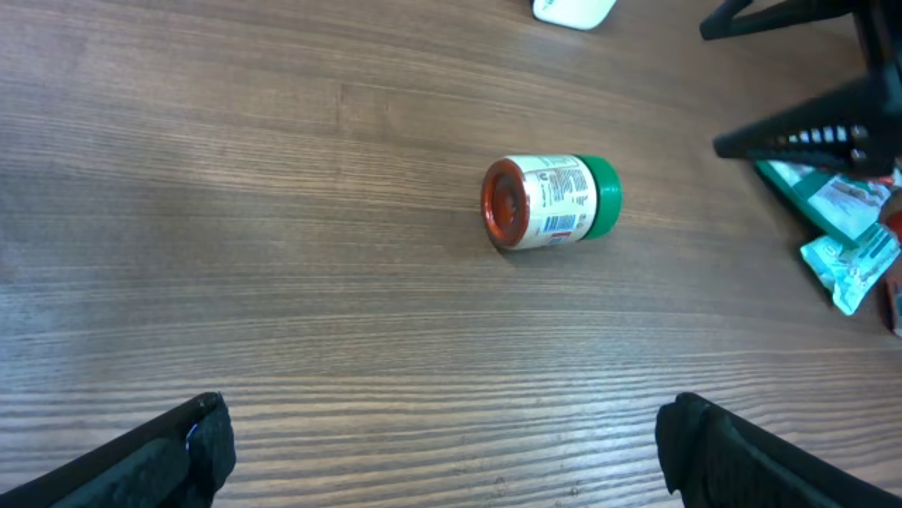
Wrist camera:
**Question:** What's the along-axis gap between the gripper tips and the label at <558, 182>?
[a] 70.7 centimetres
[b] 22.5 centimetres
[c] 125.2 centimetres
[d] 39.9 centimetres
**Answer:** b

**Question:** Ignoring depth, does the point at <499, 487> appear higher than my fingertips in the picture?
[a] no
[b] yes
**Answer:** a

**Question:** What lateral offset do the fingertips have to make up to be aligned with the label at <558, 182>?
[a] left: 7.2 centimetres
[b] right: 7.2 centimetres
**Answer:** b

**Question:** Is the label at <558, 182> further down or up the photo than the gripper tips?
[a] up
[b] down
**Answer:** a

